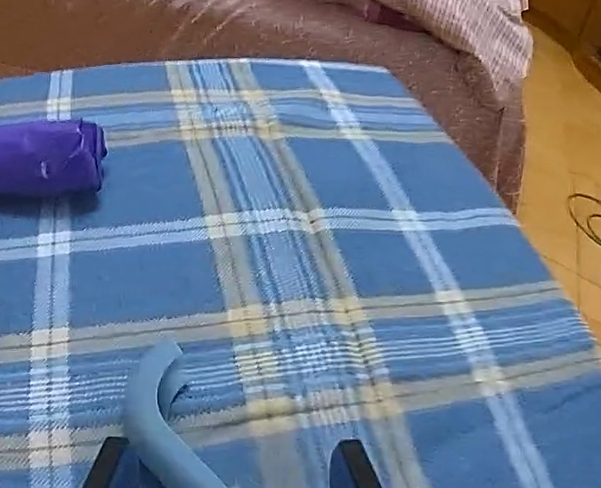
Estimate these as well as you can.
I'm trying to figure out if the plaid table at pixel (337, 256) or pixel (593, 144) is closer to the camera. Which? Closer: the plaid table at pixel (337, 256)
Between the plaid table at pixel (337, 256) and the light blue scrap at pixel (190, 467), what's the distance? It comes to 111 mm.
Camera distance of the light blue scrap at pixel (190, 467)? 130 mm from the camera.
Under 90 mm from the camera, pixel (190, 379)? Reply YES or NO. NO
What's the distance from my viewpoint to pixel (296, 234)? About 222 mm.
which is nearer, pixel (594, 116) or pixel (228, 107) Pixel (228, 107) is closest.
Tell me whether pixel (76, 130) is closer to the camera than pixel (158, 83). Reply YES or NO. YES
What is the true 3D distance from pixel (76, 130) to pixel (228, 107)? Best guess: 98 mm.
